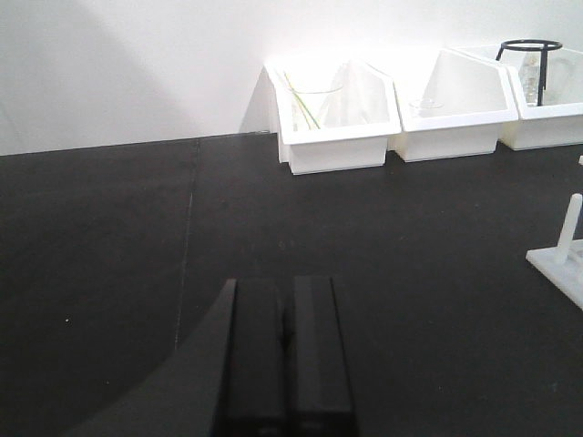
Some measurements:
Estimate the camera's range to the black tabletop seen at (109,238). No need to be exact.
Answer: 50 cm
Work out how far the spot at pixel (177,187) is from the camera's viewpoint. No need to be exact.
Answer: 61 cm
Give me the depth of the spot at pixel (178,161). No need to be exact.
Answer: 70 cm
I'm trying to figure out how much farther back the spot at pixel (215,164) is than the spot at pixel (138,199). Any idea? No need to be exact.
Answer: 9 cm
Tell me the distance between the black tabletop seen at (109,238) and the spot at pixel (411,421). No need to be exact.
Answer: 48 cm
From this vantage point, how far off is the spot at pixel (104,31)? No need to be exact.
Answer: 71 cm
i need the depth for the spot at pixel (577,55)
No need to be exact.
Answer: 69 cm
